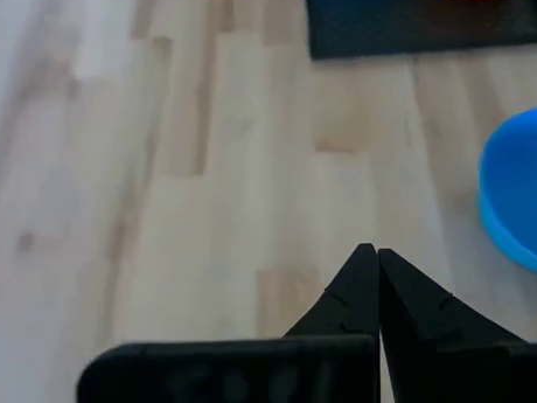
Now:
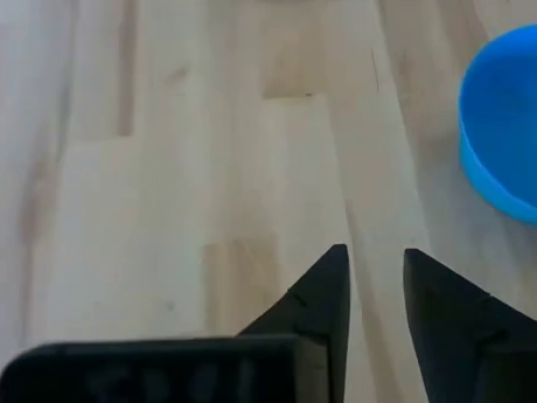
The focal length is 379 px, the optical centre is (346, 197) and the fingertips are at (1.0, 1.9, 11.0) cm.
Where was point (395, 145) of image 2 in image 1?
[423, 198]
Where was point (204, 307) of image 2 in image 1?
[255, 324]
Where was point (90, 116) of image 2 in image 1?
[171, 156]
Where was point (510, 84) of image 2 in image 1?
[524, 154]
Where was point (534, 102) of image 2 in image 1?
out of view
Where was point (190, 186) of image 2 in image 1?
[249, 220]
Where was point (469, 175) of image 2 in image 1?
[486, 227]
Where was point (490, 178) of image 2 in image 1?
[505, 231]
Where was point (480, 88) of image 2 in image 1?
[498, 156]
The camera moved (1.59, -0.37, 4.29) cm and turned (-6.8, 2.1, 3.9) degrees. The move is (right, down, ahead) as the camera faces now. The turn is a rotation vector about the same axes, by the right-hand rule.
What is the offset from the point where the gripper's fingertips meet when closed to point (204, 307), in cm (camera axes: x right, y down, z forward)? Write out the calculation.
Same point in image 1: (255, 324)
Lens distortion: small
Corrected for the turn = (255, 324) rotated by (6.8, -2.1, -3.9) degrees = (251, 283)
Disparity in x = 251 - 204 = 47 px
Pixels from centre = 251 - 346 = -95 px
Depth = (focal length · move right - pixels from centre · move ahead) / disparity = (379 · 1.59 - (-95) · 4.29) / 47 = (602.61 - (-407.55)) / 47 = 1010.16 / 47 = 21.5 cm
Right of the camera = (x - centre x) · depth / focal length = (204 - 346) · 21.5 / 379 = -8.1 cm
Down from the camera = (y - centre y) · depth / focal length = (307 - 197) · 21.5 / 379 = 6.2 cm
From the fingertips = (right, down, depth) - fingertips = (-8.1, 6.2, 21.5) - (1.0, 1.9, 11.0) = (-9.1, 4.3, 10.5) cm
Would the fingertips close on that exact spot? no
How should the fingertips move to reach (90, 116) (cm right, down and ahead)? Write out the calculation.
Same point in image 1: (171, 156)
Lens distortion: small
Corrected for the turn = (171, 156) rotated by (6.8, -2.1, -3.9) degrees = (146, 122)
Disparity in x = 146 - 90 = 56 px
Pixels from centre = 146 - 346 = -200 px
Depth = (focal length · move right - pixels from centre · move ahead) / disparity = (379 · 1.59 - (-200) · 4.29) / 56 = (602.61 - (-858)) / 56 = 1460.61 / 56 = 26.1 cm
Right of the camera ≈ -17.8 cm
Down from the camera ≈ -5.7 cm
From the fingertips = (right, down, depth) - fingertips = (-17.8, -5.7, 26.1) - (1.0, 1.9, 11.0) = (-18.8, -7.6, 15.1) cm
Would the fingertips close on that exact spot? no
